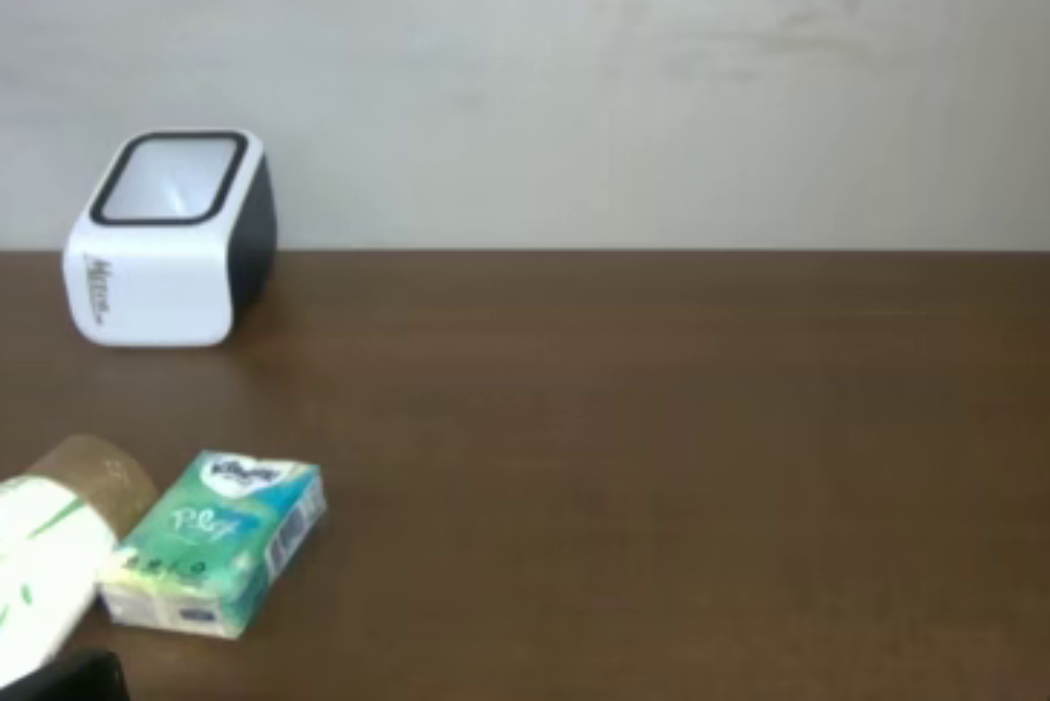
Suppose the white barcode scanner gets nudged to the right in the picture; would it end up more centred? Answer: yes
If you covered the half of the photo that doesn't show the white barcode scanner, which half would stay visible, left or right? Answer: left
